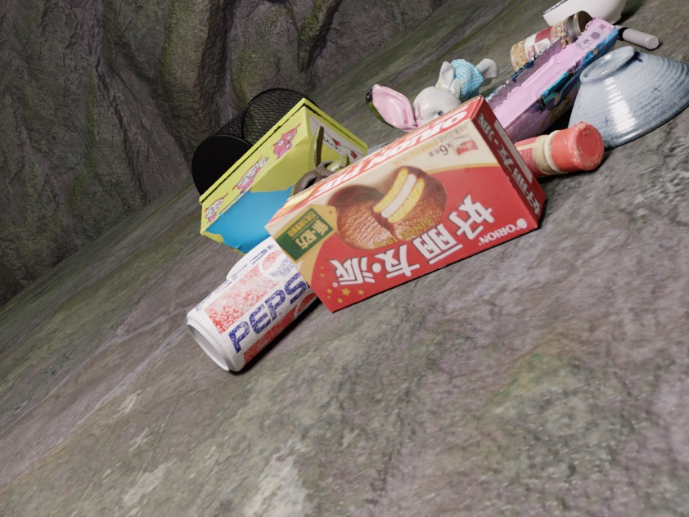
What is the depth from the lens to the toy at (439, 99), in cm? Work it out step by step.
Opposite edges: (368, 108), (498, 66)
True size across the view ≈ 19.3 cm
Size in the image = √((498 - 368)² + (108 - 66)²) = 137 px
Focal length ≈ 750 px
Distance = focal length × true size / size in the image = 750 × 19.3 / 137 = 105.7 cm
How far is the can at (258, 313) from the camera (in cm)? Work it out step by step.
Opposite edges: (203, 351), (294, 265)
True size across the view ≈ 13.0 cm
Size in the image = √((294 - 203)² + (351 - 265)²) = 125 px
Distance = focal length × true size / size in the image = 750 × 13.0 / 125 = 78.0 cm
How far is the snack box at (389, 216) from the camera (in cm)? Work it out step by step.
Opposite edges: (300, 273), (520, 154)
True size across the view ≈ 23.0 cm
Size in the image = √((520 - 300)² + (273 - 154)²) = 250 px
Distance = focal length × true size / size in the image = 750 × 23.0 / 250 = 69.0 cm
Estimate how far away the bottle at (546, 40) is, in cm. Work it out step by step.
Opposite edges: (510, 60), (592, 18)
True size across the view ≈ 12.4 cm
Size in the image = √((592 - 510)² + (60 - 18)²) = 92 px
Distance = focal length × true size / size in the image = 750 × 12.4 / 92 = 101.1 cm
